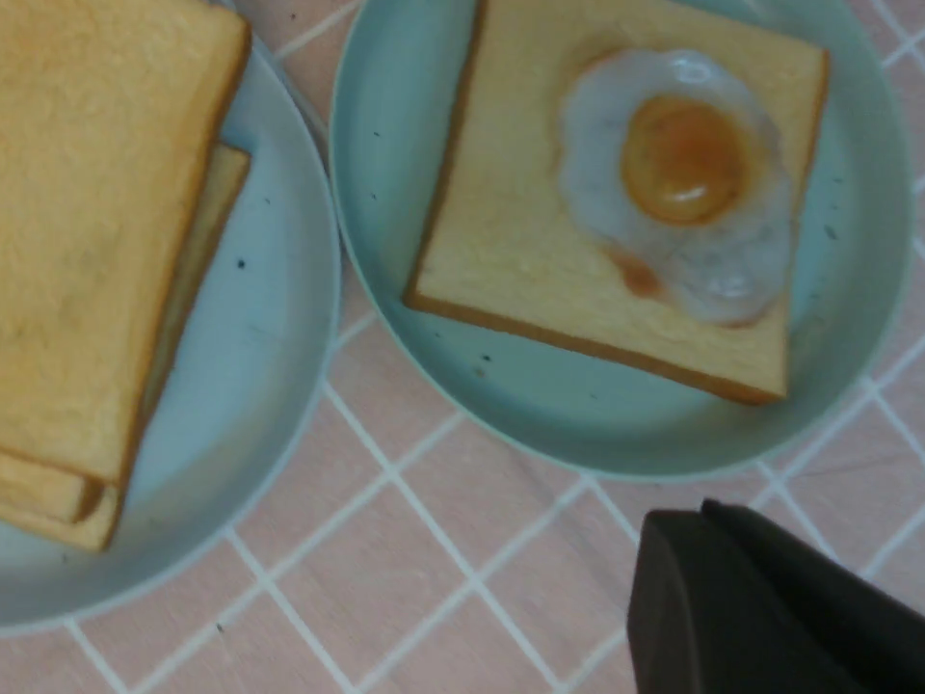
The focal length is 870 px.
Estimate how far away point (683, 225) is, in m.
0.273
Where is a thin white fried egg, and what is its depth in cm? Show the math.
Pixel: (673, 174)
Opposite edges: (576, 84), (790, 261)
Size in the image = √((790 - 576)² + (261 - 84)²) = 278 px
True size ≈ 8.8 cm
Distance from the camera = focal length · true size / size in the image = 870 · 8.8 / 278 = 27.5 cm
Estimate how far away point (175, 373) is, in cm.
26.1
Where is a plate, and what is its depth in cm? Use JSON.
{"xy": [618, 422], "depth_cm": 28.5}
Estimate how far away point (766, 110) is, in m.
0.288
